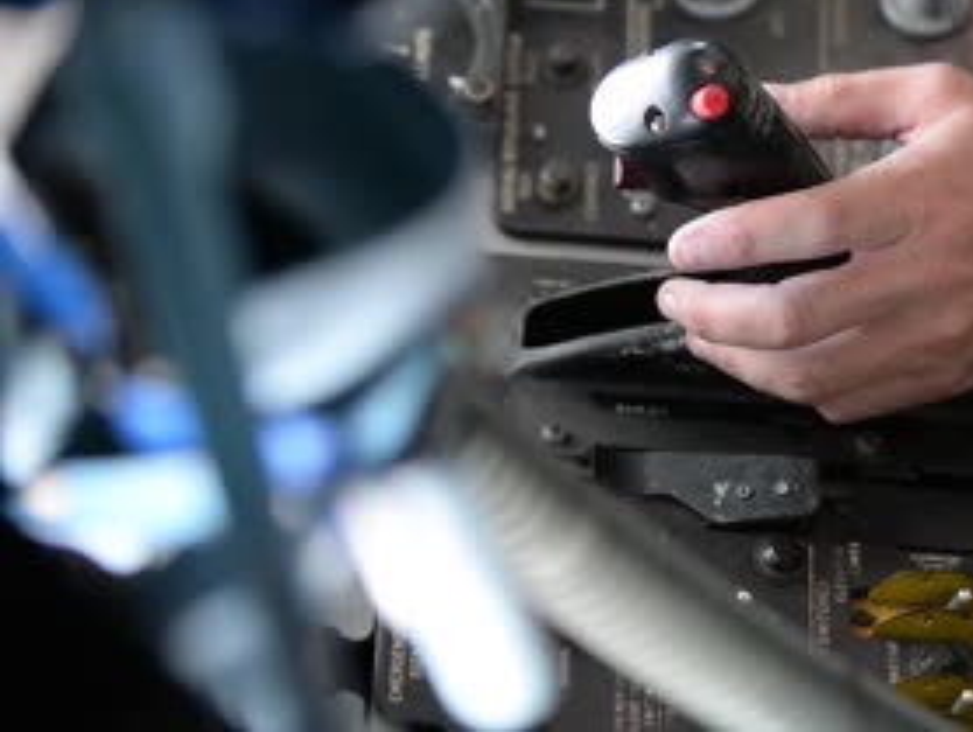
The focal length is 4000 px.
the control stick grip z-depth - 1.34 meters
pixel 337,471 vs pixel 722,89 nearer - Pixel 337,471
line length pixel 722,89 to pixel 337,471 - 0.48 meters
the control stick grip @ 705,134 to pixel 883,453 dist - 0.15 meters
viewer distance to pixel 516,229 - 1.48 meters
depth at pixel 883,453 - 1.42 meters
